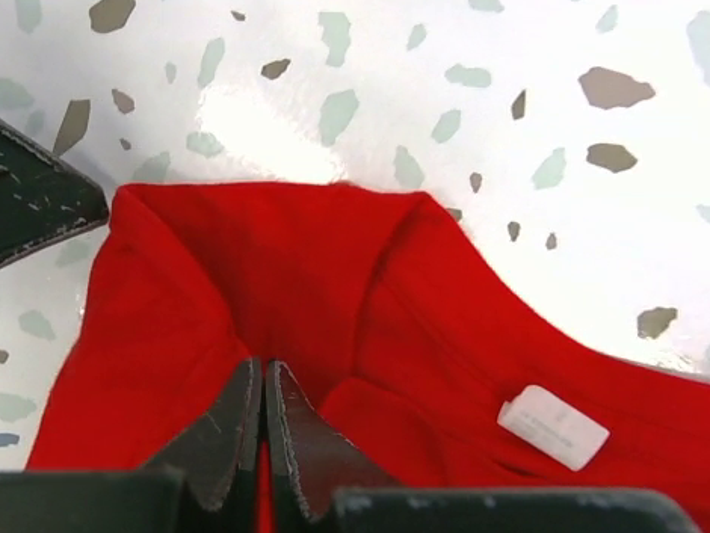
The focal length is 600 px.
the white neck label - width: 0.6 inches.
